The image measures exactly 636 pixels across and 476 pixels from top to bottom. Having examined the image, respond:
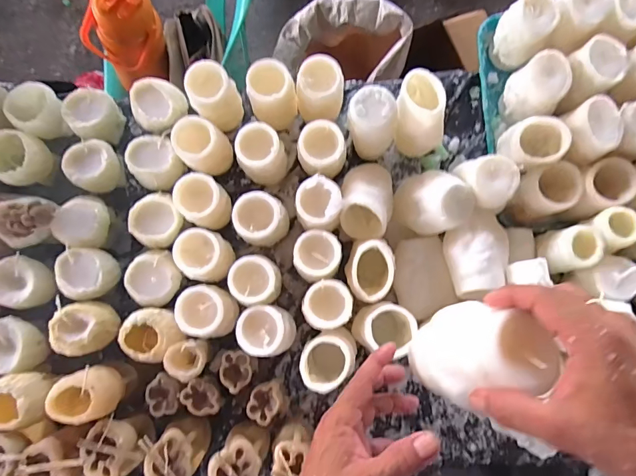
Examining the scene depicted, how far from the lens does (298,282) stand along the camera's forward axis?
0.602 metres

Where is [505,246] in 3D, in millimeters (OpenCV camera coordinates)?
(252, 12, 535)

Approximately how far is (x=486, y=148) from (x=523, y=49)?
14.1cm

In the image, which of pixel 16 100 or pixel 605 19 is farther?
pixel 16 100

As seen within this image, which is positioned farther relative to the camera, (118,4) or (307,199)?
(118,4)

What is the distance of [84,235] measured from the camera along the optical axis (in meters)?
0.535

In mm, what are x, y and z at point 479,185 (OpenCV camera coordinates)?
(208, -67, 512)

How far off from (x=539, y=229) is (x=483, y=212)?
12.2cm

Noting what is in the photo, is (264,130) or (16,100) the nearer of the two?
(264,130)

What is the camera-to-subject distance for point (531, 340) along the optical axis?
278 mm

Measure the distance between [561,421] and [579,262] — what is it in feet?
1.041

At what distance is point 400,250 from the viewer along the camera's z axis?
0.559 meters

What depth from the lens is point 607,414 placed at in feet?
0.744

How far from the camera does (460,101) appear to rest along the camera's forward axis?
0.627 metres

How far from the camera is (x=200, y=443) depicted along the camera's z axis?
0.535 metres

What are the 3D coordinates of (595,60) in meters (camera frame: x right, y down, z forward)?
(0.367, -0.235, 0.528)

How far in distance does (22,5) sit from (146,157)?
5.110 feet

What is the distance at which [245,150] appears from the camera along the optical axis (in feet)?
1.690

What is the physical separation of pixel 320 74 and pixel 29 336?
0.515m

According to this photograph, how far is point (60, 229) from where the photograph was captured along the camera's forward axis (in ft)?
1.767

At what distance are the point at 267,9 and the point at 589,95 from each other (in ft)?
3.796

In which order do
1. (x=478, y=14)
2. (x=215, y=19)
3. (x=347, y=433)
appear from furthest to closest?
(x=478, y=14), (x=215, y=19), (x=347, y=433)

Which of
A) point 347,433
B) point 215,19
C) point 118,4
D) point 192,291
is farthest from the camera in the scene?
point 215,19
